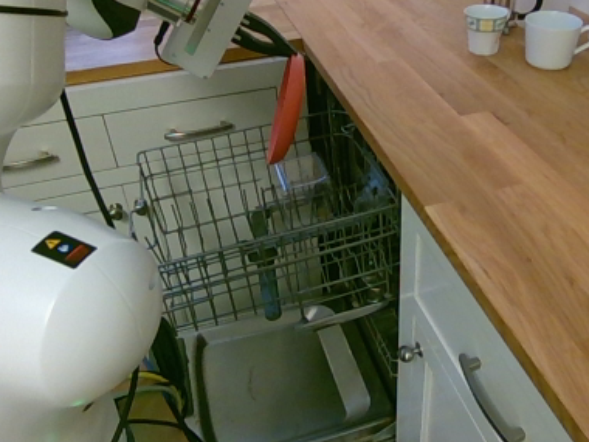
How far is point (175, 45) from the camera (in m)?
0.91
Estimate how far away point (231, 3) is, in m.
0.89
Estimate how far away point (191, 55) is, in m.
0.92
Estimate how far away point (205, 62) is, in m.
0.93
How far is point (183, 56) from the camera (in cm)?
91.8
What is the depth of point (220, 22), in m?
0.90
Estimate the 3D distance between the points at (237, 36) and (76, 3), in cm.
26.4
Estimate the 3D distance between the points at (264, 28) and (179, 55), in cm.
13.3
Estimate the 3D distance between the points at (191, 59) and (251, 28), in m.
0.10
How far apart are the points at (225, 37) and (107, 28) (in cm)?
21.0
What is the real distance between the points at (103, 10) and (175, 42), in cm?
20.5
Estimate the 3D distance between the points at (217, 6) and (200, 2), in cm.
2.7
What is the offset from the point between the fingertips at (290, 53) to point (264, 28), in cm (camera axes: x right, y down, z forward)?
-3.4, -3.0, -4.1
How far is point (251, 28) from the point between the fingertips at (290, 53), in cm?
7.5
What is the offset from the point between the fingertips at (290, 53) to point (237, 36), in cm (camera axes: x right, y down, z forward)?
-7.4, -1.8, -4.3
